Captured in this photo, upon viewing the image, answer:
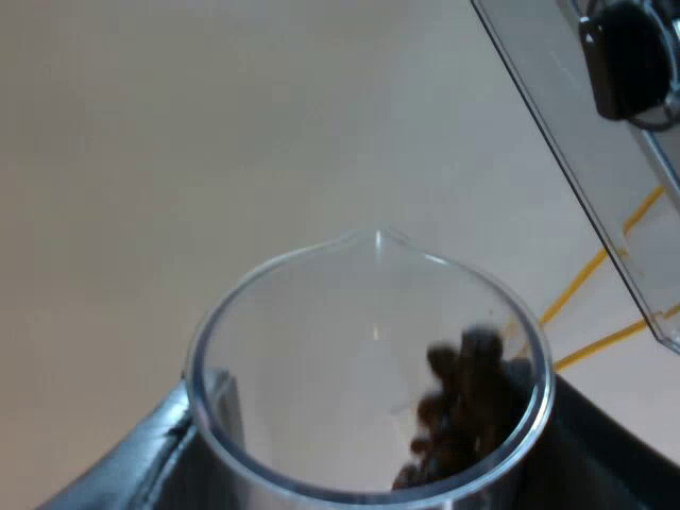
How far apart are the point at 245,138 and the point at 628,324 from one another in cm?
53.5

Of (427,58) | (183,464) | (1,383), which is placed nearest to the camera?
(183,464)

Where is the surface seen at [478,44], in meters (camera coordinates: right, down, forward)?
(0.172, -0.301, 0.858)

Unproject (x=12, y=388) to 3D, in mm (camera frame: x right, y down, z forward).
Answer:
(-365, 127, 705)

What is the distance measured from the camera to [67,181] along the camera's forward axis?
71.8 cm

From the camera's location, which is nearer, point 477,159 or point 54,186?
point 54,186

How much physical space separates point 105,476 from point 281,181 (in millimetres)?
714

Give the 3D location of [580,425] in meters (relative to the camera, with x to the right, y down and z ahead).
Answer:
(0.032, 0.021, 0.090)

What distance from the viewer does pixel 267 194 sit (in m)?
0.774

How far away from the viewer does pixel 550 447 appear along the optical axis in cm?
9.1

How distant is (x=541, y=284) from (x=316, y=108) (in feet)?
1.226

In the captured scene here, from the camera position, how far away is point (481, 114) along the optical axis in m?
0.859

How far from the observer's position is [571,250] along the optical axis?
86.9 cm

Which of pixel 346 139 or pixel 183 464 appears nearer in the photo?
pixel 183 464

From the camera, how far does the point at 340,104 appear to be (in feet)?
2.641

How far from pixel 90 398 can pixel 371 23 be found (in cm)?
56.2

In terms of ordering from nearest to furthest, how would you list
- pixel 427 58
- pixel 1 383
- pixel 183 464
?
pixel 183 464 < pixel 1 383 < pixel 427 58

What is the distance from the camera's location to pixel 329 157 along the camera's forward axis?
0.800 meters

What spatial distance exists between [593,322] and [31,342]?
671mm

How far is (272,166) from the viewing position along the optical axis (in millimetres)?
778

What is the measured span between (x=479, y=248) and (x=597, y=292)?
0.160m

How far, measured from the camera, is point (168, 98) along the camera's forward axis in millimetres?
745

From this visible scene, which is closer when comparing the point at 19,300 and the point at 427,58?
the point at 19,300
